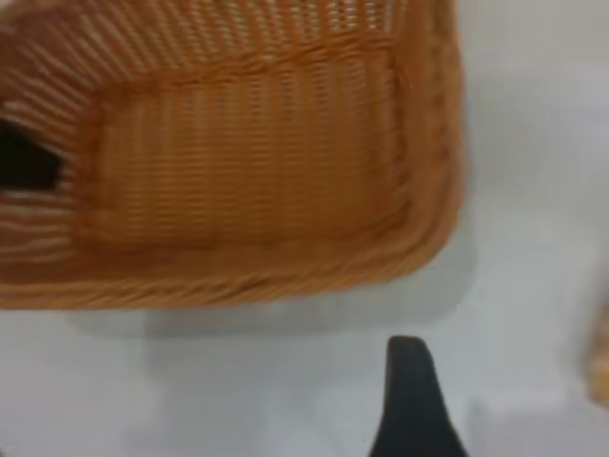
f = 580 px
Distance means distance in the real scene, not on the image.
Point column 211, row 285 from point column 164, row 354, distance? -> 0.150 m
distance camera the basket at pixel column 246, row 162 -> 0.420 m
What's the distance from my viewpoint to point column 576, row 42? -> 0.391 m
